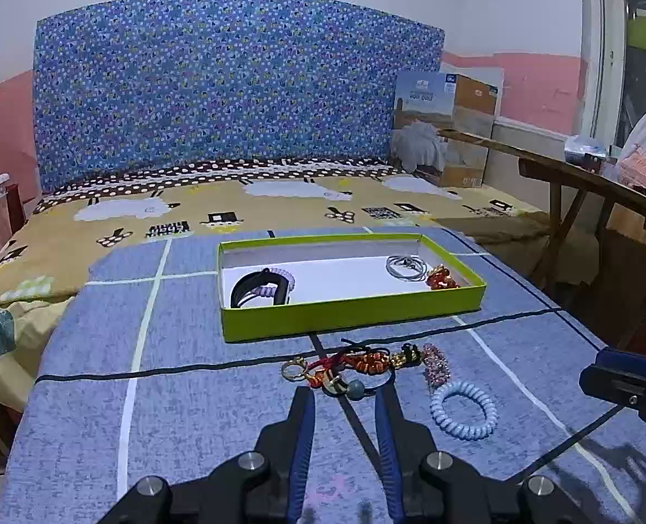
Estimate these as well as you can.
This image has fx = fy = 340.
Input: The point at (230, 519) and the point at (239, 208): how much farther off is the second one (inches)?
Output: 32.4 inches.
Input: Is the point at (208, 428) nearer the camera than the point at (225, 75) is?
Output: Yes.
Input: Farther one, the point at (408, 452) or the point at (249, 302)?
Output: The point at (249, 302).
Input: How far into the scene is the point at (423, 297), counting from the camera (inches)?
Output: 12.5 inches.
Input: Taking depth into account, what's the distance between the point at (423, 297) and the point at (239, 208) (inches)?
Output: 26.3 inches.
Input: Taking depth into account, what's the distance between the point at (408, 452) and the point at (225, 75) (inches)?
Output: 58.7 inches.
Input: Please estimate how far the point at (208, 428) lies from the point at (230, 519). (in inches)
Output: 6.3 inches.
